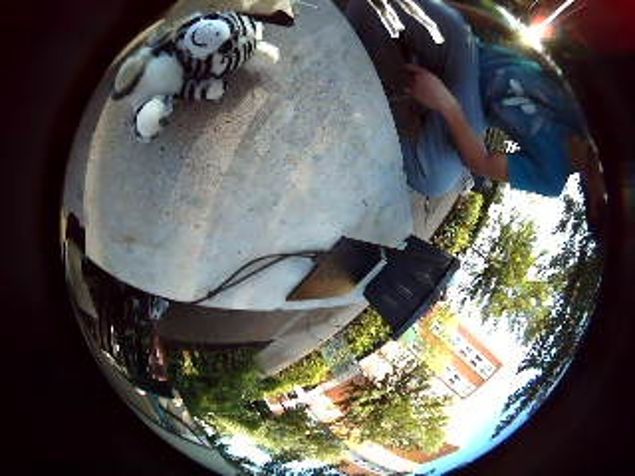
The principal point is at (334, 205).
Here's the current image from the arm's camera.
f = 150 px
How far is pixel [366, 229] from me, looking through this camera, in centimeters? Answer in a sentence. The z-distance from the camera to pixel [366, 229] is 42.9 cm.
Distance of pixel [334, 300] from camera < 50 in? yes
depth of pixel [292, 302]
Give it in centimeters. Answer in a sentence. The z-distance from the camera to pixel [292, 302] is 42.9 cm.
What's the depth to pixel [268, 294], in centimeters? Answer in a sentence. Along the camera's viewing axis, pixel [268, 294] is 33.8 cm out.
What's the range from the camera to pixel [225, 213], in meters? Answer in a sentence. From where the picture was taken, pixel [225, 213] is about 0.181 m away.
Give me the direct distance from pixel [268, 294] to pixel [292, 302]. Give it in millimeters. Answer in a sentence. Measured in 3D, the distance from pixel [268, 294] to pixel [292, 302] is 121 mm.
